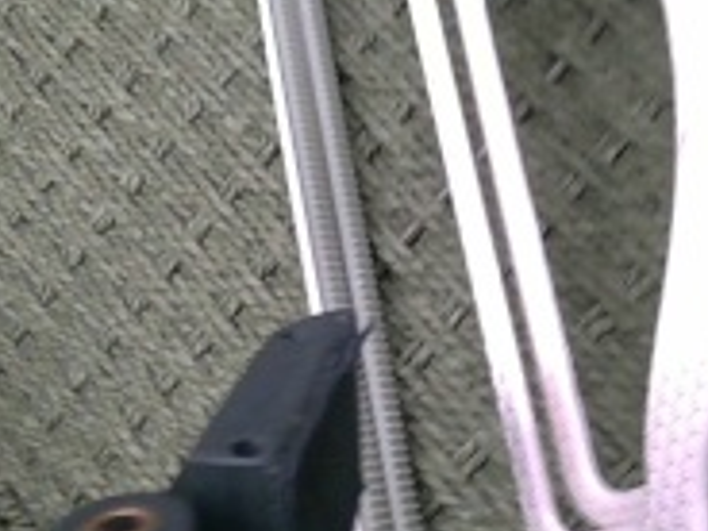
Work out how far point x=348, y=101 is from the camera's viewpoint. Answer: ~21.4cm
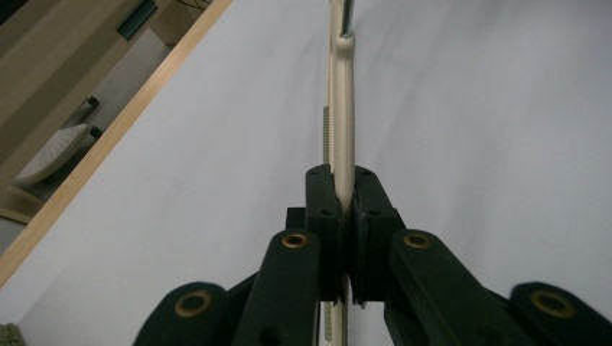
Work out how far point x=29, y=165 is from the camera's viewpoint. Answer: ~152.8cm
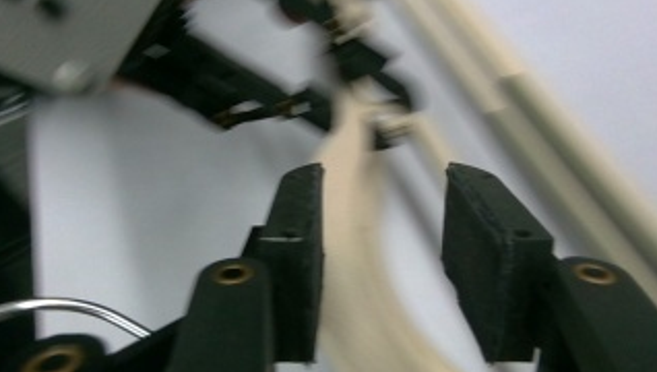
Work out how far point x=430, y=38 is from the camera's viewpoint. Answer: ~25.1cm
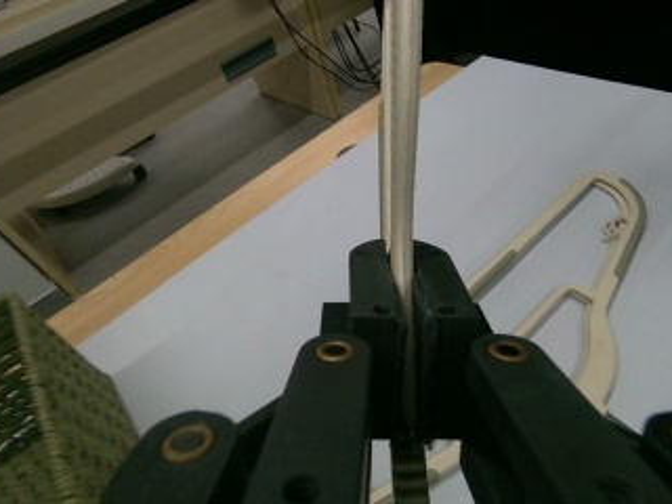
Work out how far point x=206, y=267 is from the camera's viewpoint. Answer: ~47.7cm
